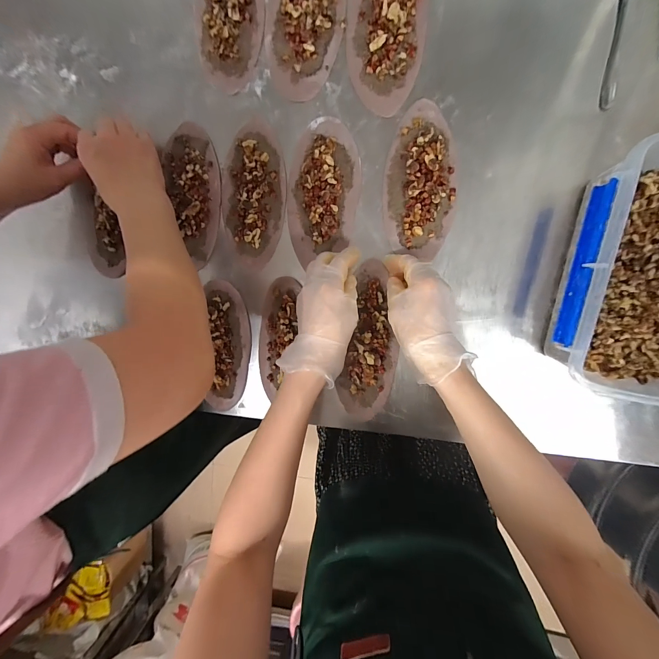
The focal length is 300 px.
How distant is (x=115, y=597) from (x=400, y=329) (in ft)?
5.18

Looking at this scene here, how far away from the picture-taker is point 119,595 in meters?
1.17

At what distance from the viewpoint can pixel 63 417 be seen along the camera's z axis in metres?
0.18

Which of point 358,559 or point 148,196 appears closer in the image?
point 148,196

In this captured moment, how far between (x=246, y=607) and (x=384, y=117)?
0.54m

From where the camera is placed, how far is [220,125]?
401 mm

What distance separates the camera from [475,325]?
40.2 centimetres

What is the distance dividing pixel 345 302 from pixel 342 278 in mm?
30

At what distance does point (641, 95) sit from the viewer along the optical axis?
1.110ft

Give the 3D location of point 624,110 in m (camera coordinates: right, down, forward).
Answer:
(0.337, -0.250, 0.347)

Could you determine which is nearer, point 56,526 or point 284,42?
point 56,526

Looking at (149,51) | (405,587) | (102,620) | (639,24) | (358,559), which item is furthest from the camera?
(102,620)

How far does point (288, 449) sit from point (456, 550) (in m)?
0.34

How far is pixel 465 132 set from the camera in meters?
0.37

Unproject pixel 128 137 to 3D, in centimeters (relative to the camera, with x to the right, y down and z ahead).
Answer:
(-24.0, -22.9, 36.2)

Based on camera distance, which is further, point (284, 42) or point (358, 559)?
point (358, 559)

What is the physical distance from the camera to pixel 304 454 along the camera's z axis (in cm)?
145.7

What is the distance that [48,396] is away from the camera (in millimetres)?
174

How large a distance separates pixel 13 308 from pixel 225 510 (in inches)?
18.26

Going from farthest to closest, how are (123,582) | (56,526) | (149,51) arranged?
(123,582), (149,51), (56,526)

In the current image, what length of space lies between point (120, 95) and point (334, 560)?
2.471ft

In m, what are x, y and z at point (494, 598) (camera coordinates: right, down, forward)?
(0.220, 0.359, 0.407)

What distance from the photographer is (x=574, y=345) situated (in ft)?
1.05
